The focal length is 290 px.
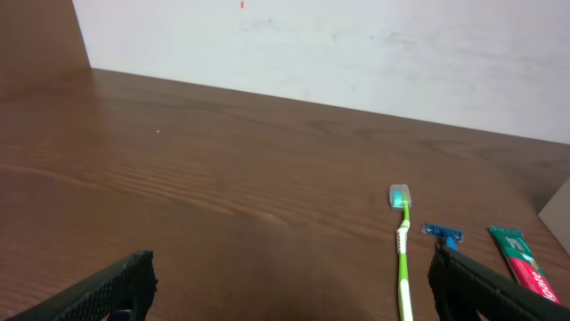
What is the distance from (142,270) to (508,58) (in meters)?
0.641

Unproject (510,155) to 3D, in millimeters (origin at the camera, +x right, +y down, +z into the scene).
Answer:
(394, -10, 504)

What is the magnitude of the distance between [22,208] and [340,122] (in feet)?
1.541

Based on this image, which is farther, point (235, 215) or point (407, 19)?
point (407, 19)

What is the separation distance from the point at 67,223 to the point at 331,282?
0.896 feet

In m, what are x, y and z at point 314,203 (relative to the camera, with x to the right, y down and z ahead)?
(0.034, 0.052, 0.355)

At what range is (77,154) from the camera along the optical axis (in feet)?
1.283

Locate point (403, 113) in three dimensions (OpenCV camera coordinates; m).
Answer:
(0.237, -0.098, 0.592)

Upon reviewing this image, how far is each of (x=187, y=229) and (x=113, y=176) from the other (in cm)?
13.9

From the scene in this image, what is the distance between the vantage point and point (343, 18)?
516 mm

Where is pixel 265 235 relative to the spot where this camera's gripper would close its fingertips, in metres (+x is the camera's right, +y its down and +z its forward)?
(-0.022, 0.045, 0.210)

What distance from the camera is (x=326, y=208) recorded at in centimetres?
34.9

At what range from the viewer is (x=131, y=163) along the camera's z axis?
1.265 feet

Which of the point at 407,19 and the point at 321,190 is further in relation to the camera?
the point at 407,19

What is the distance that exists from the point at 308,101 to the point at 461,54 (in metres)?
0.293

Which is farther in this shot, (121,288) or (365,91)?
(365,91)

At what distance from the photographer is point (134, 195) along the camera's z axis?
33.6cm

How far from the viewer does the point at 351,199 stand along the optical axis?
0.368 metres

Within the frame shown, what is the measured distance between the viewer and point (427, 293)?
8.2cm

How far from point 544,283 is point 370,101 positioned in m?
0.408

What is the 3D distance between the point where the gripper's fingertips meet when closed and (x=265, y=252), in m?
0.202

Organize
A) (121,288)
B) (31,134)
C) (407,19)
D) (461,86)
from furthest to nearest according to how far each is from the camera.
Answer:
(461,86)
(407,19)
(31,134)
(121,288)

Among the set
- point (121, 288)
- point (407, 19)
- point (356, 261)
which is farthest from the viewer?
point (407, 19)

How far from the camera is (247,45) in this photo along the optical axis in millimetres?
574

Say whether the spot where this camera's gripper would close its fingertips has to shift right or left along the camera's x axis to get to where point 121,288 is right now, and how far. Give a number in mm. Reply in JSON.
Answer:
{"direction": "left", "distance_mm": 43}

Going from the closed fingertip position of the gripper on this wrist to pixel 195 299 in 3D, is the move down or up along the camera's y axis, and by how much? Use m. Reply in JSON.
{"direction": "down", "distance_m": 0.082}

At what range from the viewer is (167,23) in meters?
0.579
